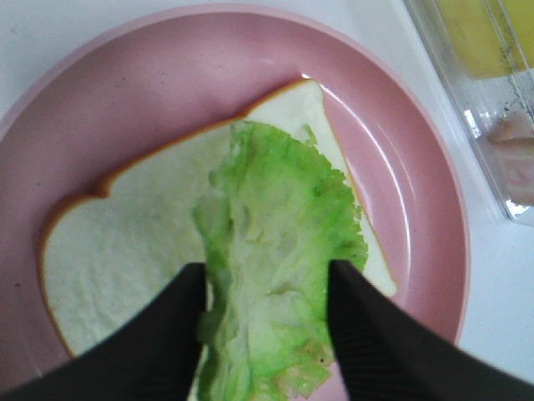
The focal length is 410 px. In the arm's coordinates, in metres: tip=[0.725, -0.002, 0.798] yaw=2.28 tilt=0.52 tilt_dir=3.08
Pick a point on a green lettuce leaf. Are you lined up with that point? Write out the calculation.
Green lettuce leaf: pixel (275, 251)
Going straight down, the gripper lands at: (225, 265)
Error right in the image ≈ 0.022 m
Error up in the image ≈ 0.004 m
Image right, in the arm's axes = (cos(yaw), sin(yaw)) = (cos(2.28), sin(2.28)) = (-0.651, 0.759)
Image up, in the arm's axes = (-sin(yaw), cos(yaw)) = (-0.759, -0.651)
Move = error right * image right + error up * image up = 0.022 * (-0.651, 0.759) + 0.004 * (-0.759, -0.651) = (-0.017, 0.014) m
New position = tip + move = (0.725, -0.002) + (-0.017, 0.014) = (0.708, 0.012) m
Length of the move = sqrt((-0.017)^2 + 0.014^2) = 0.022 m
Lined up (within 0.02 m)? 0.022 >= 0.02, so no
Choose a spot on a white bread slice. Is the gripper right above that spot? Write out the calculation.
White bread slice: pixel (126, 242)
Going straight down, the gripper lands at: (225, 265)
Error right in the image ≈ -0.035 m
Error up in the image ≈ 0.009 m
Image right, in the arm's axes = (cos(yaw), sin(yaw)) = (cos(2.28), sin(2.28)) = (-0.651, 0.759)
Image up, in the arm's axes = (-sin(yaw), cos(yaw)) = (-0.759, -0.651)
Move = error right * image right + error up * image up = -0.035 * (-0.651, 0.759) + 0.009 * (-0.759, -0.651) = (0.016, -0.032) m
New position = tip + move = (0.725, -0.002) + (0.016, -0.032) = (0.741, -0.034) m
Length of the move = sqrt(0.016^2 + (-0.032)^2) = 0.036 m
Lined up (within 0.02 m)? 0.036 >= 0.02, so no
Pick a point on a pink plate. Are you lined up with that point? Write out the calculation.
Pink plate: pixel (168, 83)
Going straight down, the gripper lands at: (225, 265)
Error right in the image ≈ -0.019 m
Error up in the image ≈ 0.072 m
Image right, in the arm's axes = (cos(yaw), sin(yaw)) = (cos(2.28), sin(2.28)) = (-0.651, 0.759)
Image up, in the arm's axes = (-sin(yaw), cos(yaw)) = (-0.759, -0.651)
Move = error right * image right + error up * image up = -0.019 * (-0.651, 0.759) + 0.072 * (-0.759, -0.651) = (-0.042, -0.061) m
New position = tip + move = (0.725, -0.002) + (-0.042, -0.061) = (0.683, -0.063) m
Length of the move = sqrt((-0.042)^2 + (-0.061)^2) = 0.074 m
Lined up (within 0.02 m)? 0.074 >= 0.02, so no
